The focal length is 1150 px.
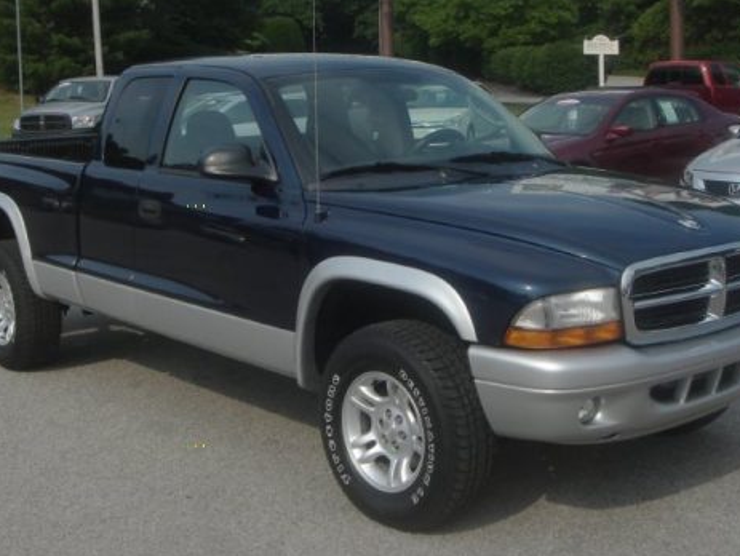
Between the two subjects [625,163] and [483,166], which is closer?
[483,166]

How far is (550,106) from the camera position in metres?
13.8

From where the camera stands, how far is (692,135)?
47.1ft

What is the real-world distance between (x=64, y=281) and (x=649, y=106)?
9354 millimetres

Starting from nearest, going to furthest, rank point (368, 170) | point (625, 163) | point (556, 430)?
1. point (556, 430)
2. point (368, 170)
3. point (625, 163)

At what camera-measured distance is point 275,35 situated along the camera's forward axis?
9989mm

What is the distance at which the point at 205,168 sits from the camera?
4.99m

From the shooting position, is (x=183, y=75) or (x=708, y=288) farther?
(x=183, y=75)

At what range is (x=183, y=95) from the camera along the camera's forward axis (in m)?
5.84

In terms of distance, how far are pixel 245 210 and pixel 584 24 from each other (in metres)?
64.2

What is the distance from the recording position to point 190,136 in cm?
573

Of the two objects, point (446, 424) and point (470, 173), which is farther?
point (470, 173)

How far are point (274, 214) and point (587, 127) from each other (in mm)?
8790

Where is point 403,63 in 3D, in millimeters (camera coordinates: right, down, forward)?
(176, -1128, 6048)

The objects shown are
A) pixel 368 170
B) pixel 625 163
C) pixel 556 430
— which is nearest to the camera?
pixel 556 430

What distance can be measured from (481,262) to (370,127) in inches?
54.9

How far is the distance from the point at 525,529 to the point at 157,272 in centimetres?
226

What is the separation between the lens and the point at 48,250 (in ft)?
21.5

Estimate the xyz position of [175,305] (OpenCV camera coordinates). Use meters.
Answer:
(-0.94, 0.13, 5.56)

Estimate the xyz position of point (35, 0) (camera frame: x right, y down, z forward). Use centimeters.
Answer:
(-1106, -918, 3823)

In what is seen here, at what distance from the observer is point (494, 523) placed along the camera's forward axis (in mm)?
4567

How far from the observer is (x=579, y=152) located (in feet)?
41.5

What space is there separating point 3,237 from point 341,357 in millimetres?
3766
